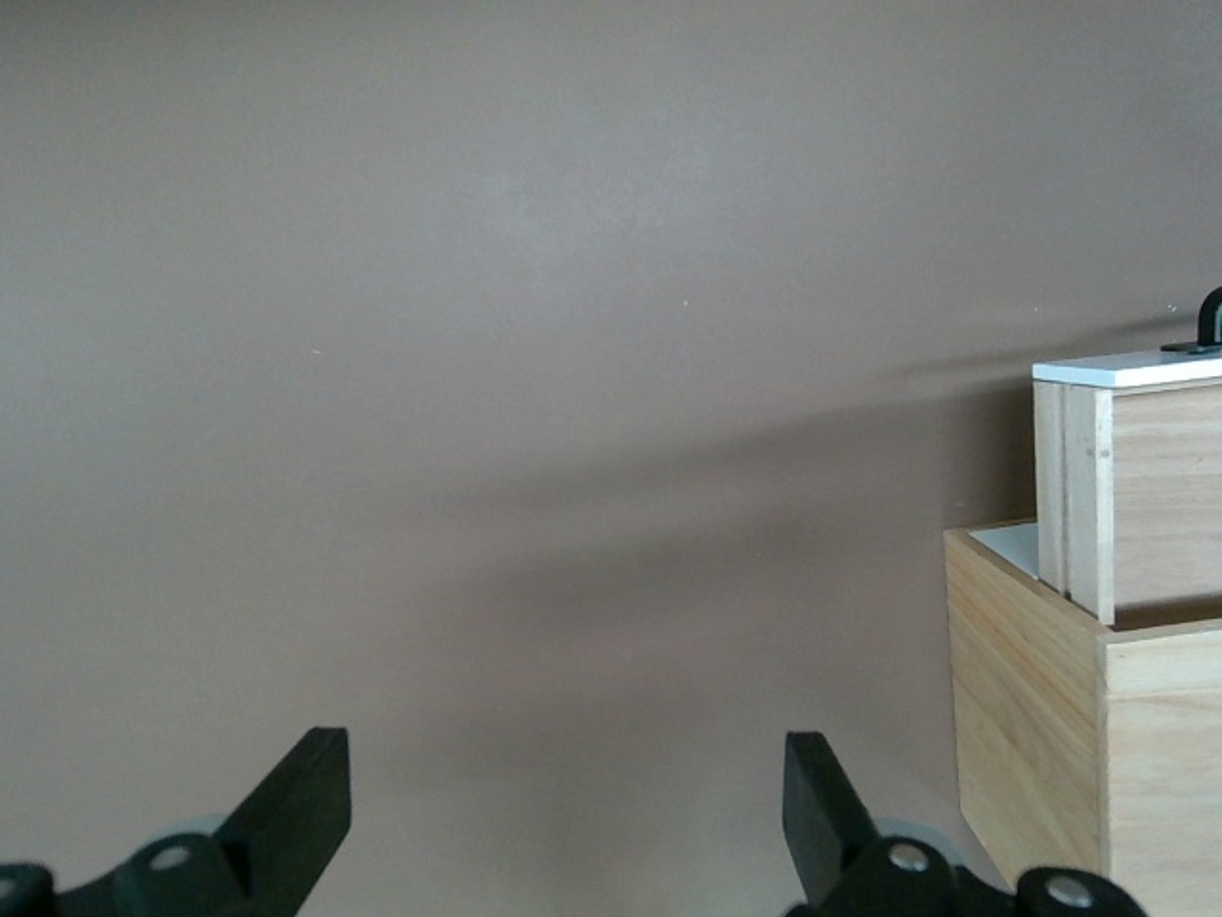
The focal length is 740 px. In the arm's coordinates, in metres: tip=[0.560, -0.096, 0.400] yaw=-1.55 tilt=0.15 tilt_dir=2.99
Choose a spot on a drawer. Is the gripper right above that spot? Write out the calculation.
Drawer: at (1146, 490)
Where the gripper would land: (617, 422)
Gap right in the image ~ 0.305 m
Gap up in the image ~ -0.017 m
Image right, in the arm's axes = (cos(yaw), sin(yaw)) = (cos(-1.55), sin(-1.55)) = (0.021, -1.000)
Image up, in the arm's axes = (-sin(yaw), cos(yaw)) = (1.000, 0.021)
Move = gap right * image right + gap up * image up = 0.305 * (0.021, -1.000) + (-0.017) * (1.000, 0.021) = (-0.011, -0.305) m
New position = tip + move = (0.560, -0.096) + (-0.011, -0.305) = (0.549, -0.401) m
Length of the move = sqrt((-0.011)**2 + (-0.305)**2) = 0.305 m
Lined up (within 0.02 m)? 0.305 >= 0.02, so no
